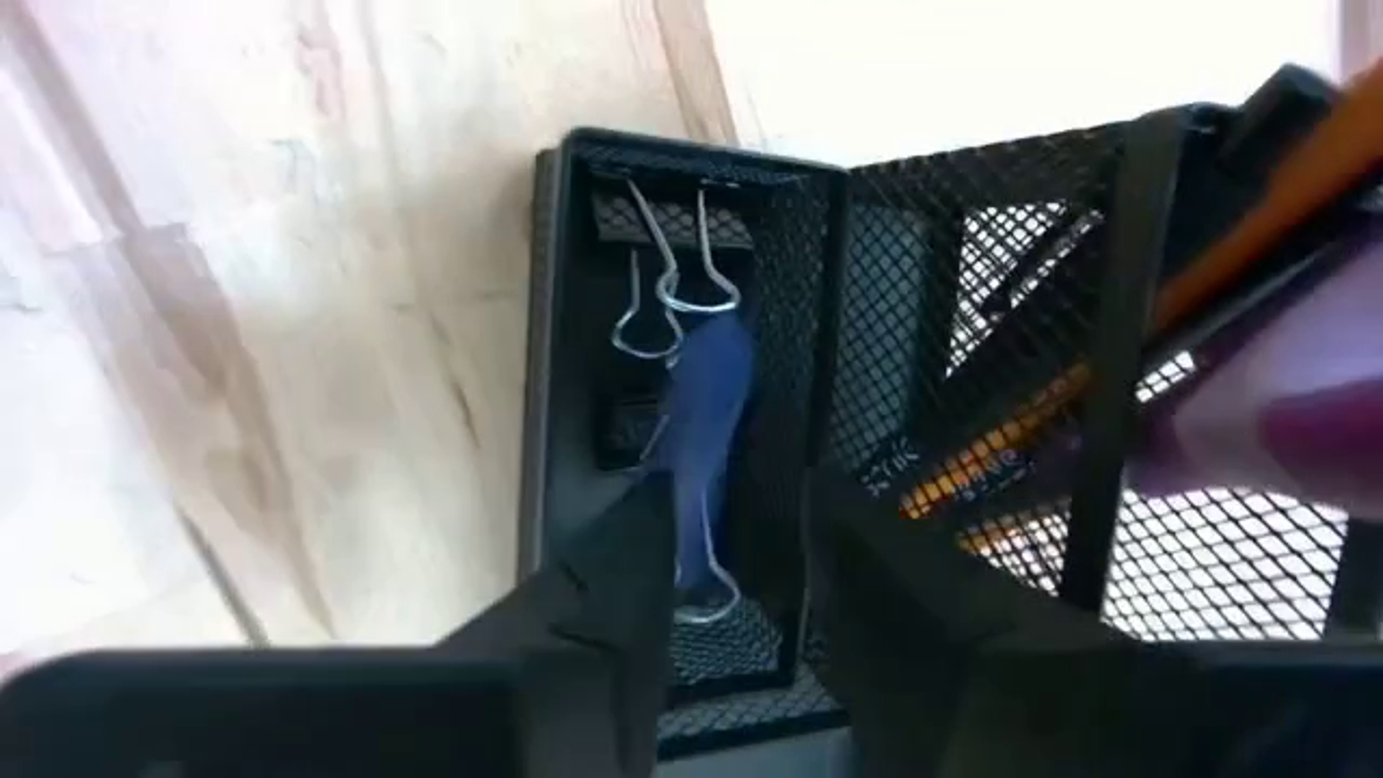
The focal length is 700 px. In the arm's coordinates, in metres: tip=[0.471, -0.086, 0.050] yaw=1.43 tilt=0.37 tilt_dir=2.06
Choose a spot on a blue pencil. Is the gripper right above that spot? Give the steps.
Blue pencil: at (709, 422)
Where the gripper would land: (674, 446)
Gap right in the picture ≈ 0.007 m
Gap up in the picture ≈ 0.005 m
Picture right, in the arm's axes = (cos(yaw), sin(yaw)) = (cos(1.43), sin(1.43)) = (0.140, 0.990)
Picture up, in the arm's axes = (-sin(yaw), cos(yaw)) = (-0.990, 0.140)
Move = gap right × picture right + gap up × picture up = 0.007 × (0.140, 0.990) + 0.005 × (-0.990, 0.140) = (-0.004, 0.008) m
New position = tip + move = (0.471, -0.086) + (-0.004, 0.008) = (0.467, -0.078) m
Length of the move = √((-0.004)² + 0.008²) = 0.009 m
Lined up (within 0.02 m)? 0.009 < 0.02, so yes
